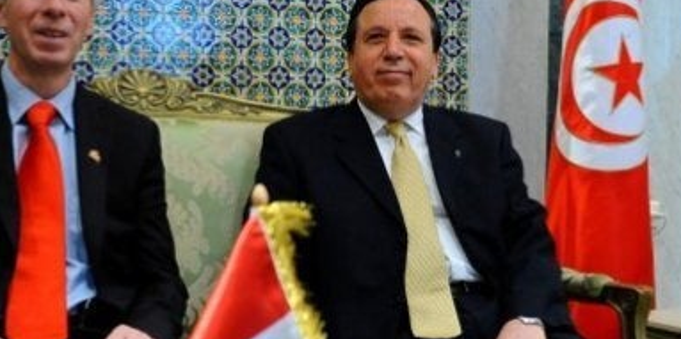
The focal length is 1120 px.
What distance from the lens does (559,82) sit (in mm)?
3614

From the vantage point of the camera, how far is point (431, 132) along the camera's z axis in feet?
9.35

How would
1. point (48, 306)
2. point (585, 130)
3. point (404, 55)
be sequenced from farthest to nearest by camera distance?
point (585, 130), point (404, 55), point (48, 306)

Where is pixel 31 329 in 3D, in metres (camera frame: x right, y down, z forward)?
(-0.63, 0.33, 2.28)

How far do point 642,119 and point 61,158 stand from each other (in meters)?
1.81

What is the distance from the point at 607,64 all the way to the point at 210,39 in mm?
1184

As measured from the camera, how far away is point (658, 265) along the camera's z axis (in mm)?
4046

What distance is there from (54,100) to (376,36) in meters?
0.83

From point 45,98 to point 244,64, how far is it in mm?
976

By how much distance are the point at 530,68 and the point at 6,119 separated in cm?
196

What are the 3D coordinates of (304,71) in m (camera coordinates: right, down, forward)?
(-0.11, -0.30, 3.41)

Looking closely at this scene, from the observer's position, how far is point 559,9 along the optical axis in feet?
12.5

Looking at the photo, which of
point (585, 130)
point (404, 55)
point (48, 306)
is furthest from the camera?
point (585, 130)

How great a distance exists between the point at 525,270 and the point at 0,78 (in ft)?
4.31

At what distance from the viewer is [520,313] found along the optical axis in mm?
2664

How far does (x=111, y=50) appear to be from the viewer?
3199 mm

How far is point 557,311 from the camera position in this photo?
2.71 m

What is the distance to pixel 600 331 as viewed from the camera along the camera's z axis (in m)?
3.43

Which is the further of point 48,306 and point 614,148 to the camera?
point 614,148

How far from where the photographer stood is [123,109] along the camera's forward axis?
2595mm

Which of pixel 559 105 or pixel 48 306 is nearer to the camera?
pixel 48 306

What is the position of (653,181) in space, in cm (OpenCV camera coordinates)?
(113, 4, 402)

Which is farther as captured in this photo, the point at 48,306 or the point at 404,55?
the point at 404,55
